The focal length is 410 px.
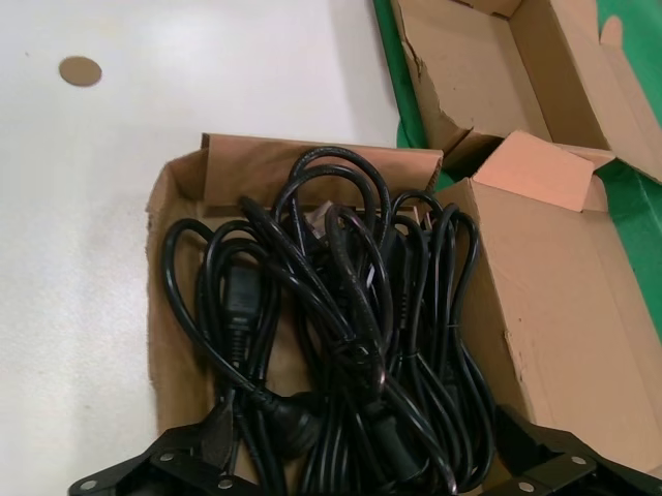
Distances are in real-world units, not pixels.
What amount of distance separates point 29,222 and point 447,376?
0.900 feet

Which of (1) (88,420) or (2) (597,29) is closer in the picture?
(1) (88,420)

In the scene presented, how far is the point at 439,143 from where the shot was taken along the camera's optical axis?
0.342 m

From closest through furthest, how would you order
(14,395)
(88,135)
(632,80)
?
(14,395) < (88,135) < (632,80)

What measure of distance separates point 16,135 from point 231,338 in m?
0.189

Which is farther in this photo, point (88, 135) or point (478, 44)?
point (478, 44)

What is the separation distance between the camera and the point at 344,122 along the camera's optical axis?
352mm

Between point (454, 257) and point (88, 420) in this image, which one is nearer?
point (88, 420)

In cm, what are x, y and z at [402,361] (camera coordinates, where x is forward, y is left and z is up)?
(25.2, -4.3, -6.9)

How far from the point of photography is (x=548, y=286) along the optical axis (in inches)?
12.90

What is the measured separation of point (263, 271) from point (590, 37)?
54.4 centimetres

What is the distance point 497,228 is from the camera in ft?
1.024

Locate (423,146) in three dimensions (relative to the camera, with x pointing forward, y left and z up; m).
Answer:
(0.362, -0.081, 0.093)

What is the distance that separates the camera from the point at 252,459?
0.733ft

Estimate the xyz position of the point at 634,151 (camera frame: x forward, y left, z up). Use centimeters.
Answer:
(43.4, -32.7, 10.8)

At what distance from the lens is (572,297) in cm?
34.2

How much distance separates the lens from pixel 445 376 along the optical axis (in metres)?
0.263

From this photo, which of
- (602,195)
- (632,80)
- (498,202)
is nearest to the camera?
(498,202)

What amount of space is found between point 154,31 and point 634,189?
0.484 m

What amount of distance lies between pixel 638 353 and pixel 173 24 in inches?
19.61

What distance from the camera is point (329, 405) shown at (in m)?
0.233

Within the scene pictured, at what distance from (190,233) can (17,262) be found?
0.096 metres

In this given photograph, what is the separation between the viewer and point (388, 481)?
0.216 m
